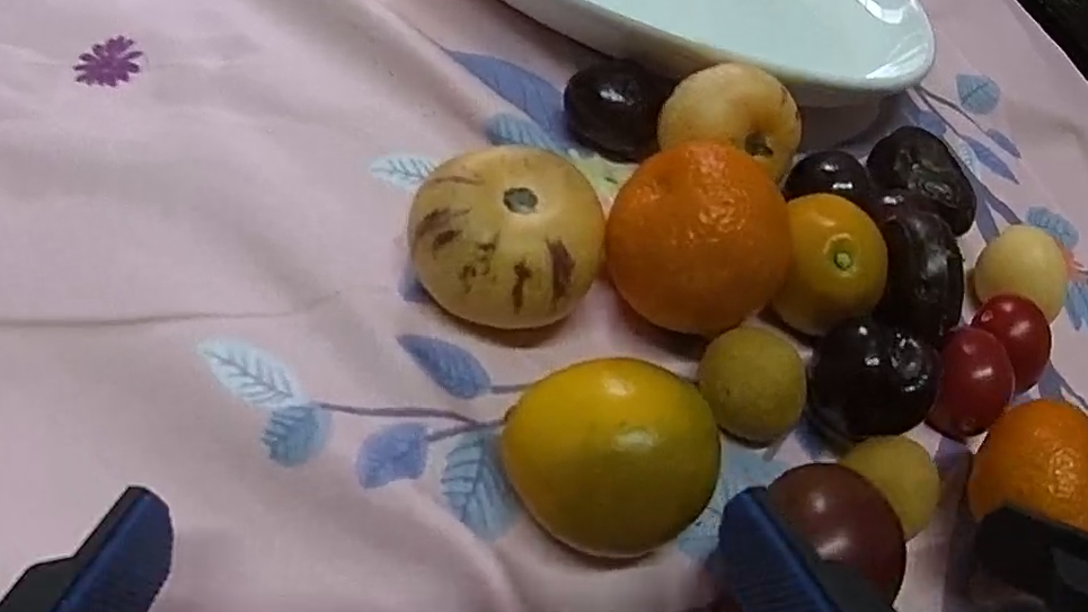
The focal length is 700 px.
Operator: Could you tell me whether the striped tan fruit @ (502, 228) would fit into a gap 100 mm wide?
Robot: Yes.
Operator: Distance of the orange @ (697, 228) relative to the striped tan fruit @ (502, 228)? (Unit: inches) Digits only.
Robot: 1.7
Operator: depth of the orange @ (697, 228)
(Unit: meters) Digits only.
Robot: 0.144
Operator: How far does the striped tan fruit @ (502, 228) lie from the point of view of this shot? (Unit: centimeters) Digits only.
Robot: 14.6
